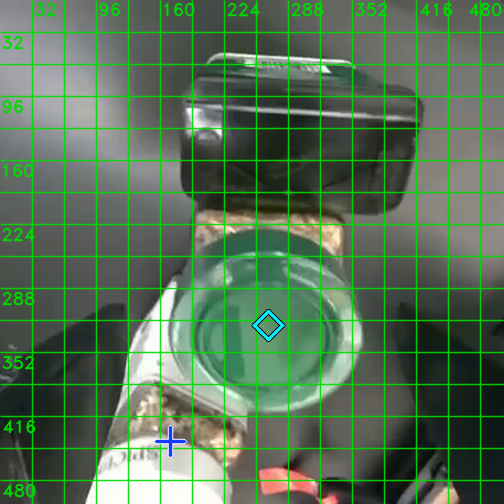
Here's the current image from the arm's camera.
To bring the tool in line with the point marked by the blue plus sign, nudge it left.
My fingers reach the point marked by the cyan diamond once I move 0.1 in left, 0.2 in up and 0.3 in back.
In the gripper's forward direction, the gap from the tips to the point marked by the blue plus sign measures 0.5 in.
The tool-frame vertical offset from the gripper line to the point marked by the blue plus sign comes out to 1.9 in down.
